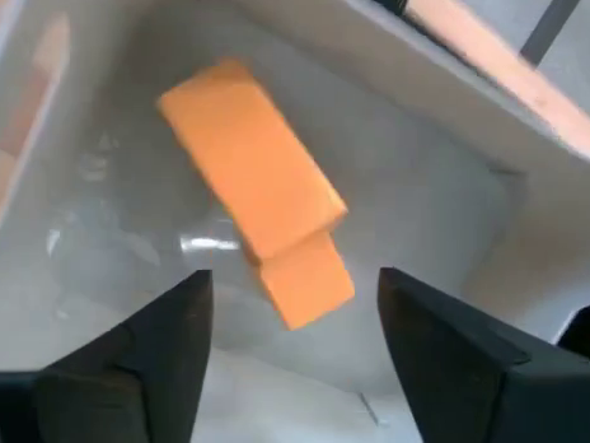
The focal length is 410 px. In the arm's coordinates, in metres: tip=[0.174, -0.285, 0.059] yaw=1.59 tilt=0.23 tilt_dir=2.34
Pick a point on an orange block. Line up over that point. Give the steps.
Orange block: pixel (282, 201)
Spot straight below the gripper: (275, 249)
Gap right in the image ≈ 0.002 m
Gap up in the image ≈ 0.016 m
Image right, in the arm's axes = (cos(yaw), sin(yaw)) = (cos(1.59), sin(1.59)) = (-0.019, 1.000)
Image up, in the arm's axes = (-sin(yaw), cos(yaw)) = (-1.000, -0.019)
Move = gap right × image right + gap up × image up = 0.002 × (-0.019, 1.000) + 0.016 × (-1.000, -0.019) = (-0.016, 0.002) m
Goal = tip + move = (0.174, -0.285) + (-0.016, 0.002) = (0.158, -0.283) m
Length of the move = √((-0.016)² + 0.002²) = 0.016 m
Lined up before the move (within 0.02 m)? 0.016 < 0.02, so yes
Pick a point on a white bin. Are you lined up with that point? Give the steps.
White bin: pixel (520, 224)
Spot straight below the gripper: (275, 249)
Gap right in the image ≈ 0.119 m
Gap up in the image ≈ -0.001 m
Image right, in the arm's axes = (cos(yaw), sin(yaw)) = (cos(1.59), sin(1.59)) = (-0.019, 1.000)
Image up, in the arm's axes = (-sin(yaw), cos(yaw)) = (-1.000, -0.019)
Move = gap right × image right + gap up × image up = 0.119 × (-0.019, 1.000) + (-0.001) × (-1.000, -0.019) = (-0.001, 0.119) m
Goal = tip + move = (0.174, -0.285) + (-0.001, 0.119) = (0.173, -0.166) m
Length of the move = √((-0.001)² + 0.119²) = 0.119 m
Lined up (within 0.02 m)? 0.119 ≥ 0.02, so no
